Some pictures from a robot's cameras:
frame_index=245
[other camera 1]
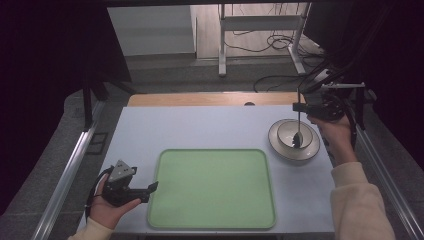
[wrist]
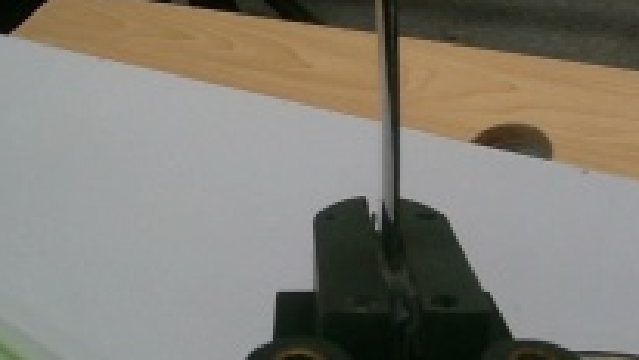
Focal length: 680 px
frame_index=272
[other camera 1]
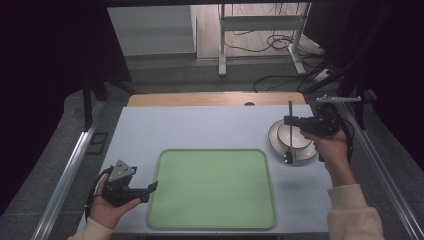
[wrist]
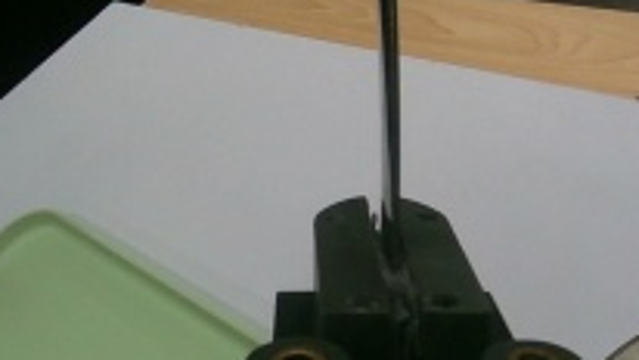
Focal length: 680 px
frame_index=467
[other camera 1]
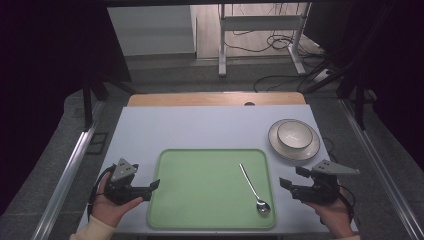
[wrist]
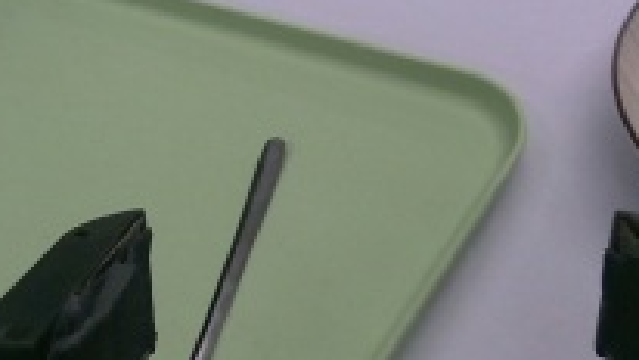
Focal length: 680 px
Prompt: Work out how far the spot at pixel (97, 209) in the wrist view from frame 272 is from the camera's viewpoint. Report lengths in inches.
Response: 19

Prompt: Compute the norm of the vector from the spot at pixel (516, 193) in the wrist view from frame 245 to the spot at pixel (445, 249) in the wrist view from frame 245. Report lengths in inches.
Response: 11

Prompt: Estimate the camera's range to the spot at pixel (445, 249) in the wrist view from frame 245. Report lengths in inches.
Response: 4

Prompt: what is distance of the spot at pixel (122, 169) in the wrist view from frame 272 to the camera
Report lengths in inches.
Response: 20

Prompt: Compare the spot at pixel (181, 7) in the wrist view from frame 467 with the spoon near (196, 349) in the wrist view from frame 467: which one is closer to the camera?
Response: spoon near (196, 349) in the wrist view from frame 467

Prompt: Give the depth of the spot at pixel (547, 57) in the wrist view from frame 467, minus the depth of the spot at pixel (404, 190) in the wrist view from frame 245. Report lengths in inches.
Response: -3

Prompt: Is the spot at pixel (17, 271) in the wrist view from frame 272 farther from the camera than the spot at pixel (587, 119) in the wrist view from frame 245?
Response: Yes

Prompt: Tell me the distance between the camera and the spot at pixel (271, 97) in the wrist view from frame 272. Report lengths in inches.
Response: 20

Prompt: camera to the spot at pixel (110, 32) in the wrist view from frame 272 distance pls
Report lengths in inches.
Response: 26

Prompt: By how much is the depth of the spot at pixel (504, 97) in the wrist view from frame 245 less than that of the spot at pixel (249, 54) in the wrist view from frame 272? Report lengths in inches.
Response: 5

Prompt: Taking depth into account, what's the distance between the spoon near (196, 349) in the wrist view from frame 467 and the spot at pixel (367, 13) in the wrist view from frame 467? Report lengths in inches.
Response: 8

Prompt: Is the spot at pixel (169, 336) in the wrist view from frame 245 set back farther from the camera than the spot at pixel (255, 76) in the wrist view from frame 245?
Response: No

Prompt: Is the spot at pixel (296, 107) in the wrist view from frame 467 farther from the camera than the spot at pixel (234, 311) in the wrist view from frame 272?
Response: No

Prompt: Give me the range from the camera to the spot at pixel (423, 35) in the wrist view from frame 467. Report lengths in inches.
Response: 13

